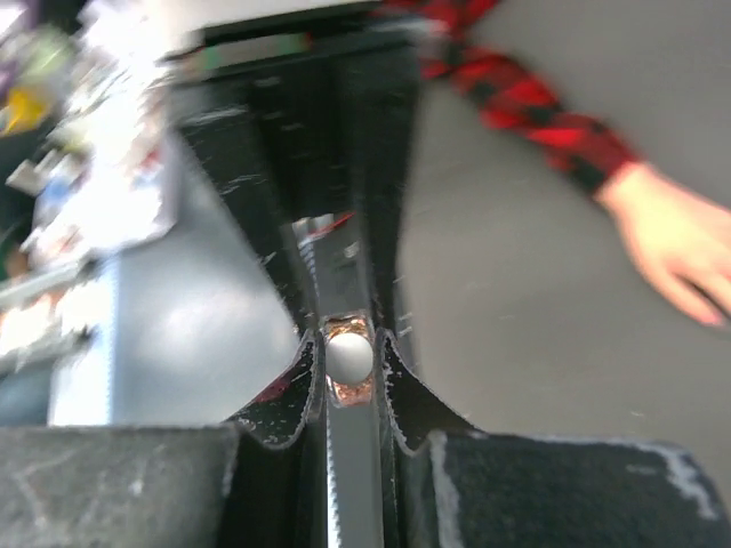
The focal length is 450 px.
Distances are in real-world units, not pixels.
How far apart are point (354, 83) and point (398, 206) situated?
0.045m

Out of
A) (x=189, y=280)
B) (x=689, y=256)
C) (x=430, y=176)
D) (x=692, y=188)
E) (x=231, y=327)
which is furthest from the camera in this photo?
(x=189, y=280)

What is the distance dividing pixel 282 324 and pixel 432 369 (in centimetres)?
19.9

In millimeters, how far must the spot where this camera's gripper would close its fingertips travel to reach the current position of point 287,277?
32

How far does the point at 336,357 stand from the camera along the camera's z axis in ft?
0.378

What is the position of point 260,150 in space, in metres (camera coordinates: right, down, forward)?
(-0.030, -0.036, 0.126)

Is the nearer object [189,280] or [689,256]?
[689,256]

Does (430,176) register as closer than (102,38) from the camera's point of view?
No

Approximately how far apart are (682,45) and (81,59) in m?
1.016

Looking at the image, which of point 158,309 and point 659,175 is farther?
point 158,309

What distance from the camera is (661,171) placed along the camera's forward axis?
0.435 m

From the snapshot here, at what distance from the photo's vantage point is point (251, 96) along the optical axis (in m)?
0.124

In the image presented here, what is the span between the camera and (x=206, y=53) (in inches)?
4.64

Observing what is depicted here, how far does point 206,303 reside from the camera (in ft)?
2.040

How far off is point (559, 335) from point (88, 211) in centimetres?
72.3

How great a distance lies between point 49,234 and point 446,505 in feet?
2.825

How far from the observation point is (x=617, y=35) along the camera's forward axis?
0.488 meters

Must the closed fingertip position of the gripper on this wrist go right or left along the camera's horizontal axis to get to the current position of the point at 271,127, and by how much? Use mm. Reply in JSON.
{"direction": "left", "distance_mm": 25}

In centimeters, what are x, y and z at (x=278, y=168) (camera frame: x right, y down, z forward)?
(-3.1, -3.9, 15.8)

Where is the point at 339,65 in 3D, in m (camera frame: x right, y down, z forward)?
(-0.007, -0.057, 0.121)

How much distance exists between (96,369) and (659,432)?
72.6 centimetres

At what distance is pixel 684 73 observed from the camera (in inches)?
17.71

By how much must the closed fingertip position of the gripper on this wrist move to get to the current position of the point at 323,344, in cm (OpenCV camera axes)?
(-0.8, -0.1, -2.1)

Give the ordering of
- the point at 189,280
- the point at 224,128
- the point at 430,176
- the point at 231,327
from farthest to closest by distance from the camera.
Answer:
the point at 189,280 → the point at 231,327 → the point at 430,176 → the point at 224,128

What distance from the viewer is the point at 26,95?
0.775 metres

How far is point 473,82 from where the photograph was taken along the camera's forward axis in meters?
0.499

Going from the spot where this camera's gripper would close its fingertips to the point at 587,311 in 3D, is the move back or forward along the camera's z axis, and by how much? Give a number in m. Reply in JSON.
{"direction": "forward", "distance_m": 0.281}
